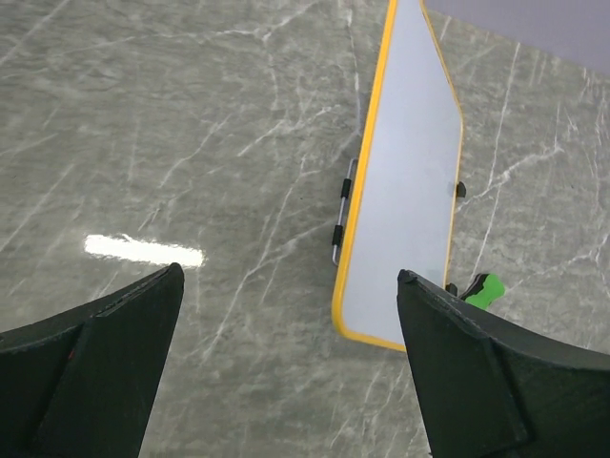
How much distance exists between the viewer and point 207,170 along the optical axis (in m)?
0.455

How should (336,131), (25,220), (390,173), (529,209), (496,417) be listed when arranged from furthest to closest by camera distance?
1. (529,209)
2. (336,131)
3. (25,220)
4. (390,173)
5. (496,417)

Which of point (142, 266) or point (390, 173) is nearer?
point (390, 173)

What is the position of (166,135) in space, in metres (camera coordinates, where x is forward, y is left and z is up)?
(0.449, 0.166, 0.117)

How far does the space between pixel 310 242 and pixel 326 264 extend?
35mm

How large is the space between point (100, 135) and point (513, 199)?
23.47 inches

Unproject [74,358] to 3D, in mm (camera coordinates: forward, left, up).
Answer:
(79, 49, -27)

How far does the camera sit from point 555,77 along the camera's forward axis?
0.685 m

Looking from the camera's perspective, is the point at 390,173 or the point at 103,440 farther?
the point at 390,173

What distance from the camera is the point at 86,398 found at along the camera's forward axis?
84mm

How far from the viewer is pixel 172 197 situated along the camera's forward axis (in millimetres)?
437

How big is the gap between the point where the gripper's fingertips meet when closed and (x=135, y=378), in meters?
0.065

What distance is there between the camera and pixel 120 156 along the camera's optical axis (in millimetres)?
428

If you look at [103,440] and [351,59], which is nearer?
[103,440]

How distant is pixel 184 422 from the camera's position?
39.4cm

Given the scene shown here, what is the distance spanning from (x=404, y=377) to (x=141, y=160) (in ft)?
1.377

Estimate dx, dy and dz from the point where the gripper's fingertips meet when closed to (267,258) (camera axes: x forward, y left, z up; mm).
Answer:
(306, 38, -15)

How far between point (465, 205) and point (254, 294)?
0.345 m

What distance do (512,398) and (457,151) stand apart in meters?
0.521

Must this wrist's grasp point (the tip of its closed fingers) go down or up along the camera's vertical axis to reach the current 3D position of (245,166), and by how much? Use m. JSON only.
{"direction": "up", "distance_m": 0.099}

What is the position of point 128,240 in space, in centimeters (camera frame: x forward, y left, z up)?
(41.3, 19.5, -1.1)

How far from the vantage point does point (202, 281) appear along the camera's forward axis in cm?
42.8

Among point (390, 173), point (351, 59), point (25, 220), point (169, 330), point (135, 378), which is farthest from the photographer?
point (351, 59)

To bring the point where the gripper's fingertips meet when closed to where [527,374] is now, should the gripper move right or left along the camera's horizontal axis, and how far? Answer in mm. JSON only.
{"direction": "right", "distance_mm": 44}

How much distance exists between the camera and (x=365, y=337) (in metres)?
0.294

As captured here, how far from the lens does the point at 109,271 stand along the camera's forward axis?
15.80 inches

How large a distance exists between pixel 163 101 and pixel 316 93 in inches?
8.10
